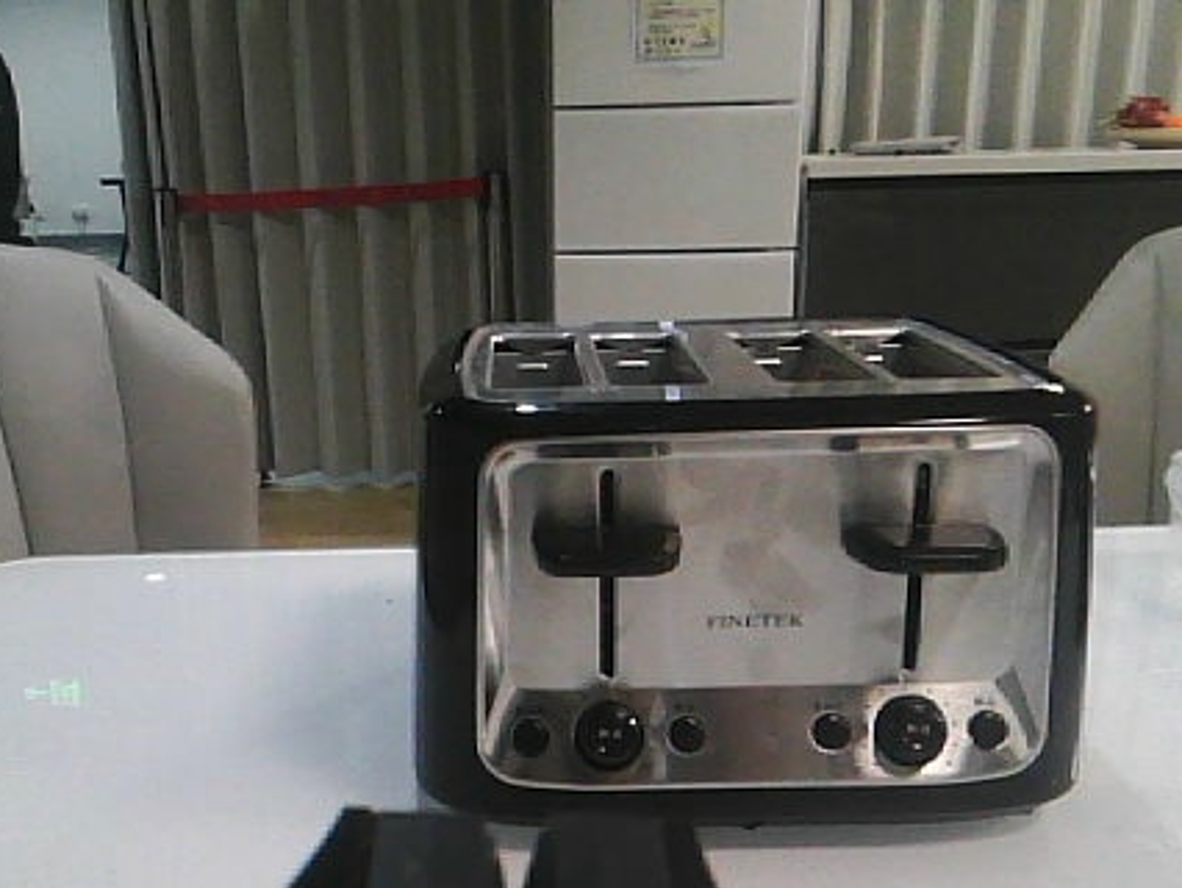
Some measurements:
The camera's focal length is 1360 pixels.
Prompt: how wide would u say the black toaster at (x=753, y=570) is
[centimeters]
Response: approximately 24.7 cm

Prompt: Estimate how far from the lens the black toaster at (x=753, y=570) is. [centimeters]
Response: approximately 50.7 cm

